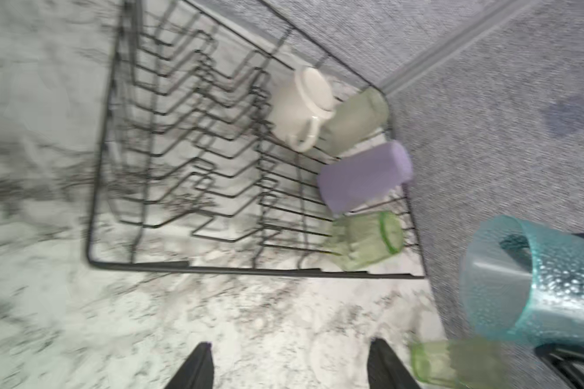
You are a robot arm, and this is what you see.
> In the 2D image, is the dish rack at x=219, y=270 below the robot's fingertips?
no
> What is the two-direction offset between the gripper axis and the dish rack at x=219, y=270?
left 5.0 cm / down 6.1 cm
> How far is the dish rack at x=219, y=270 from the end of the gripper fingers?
13.6 cm
